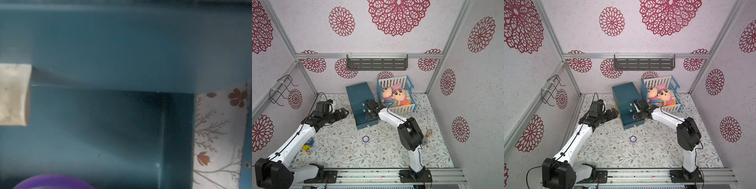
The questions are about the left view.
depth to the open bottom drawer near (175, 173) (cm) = 15
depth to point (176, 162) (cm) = 15
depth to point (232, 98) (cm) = 20
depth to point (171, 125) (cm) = 17
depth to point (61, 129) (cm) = 18
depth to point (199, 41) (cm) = 6
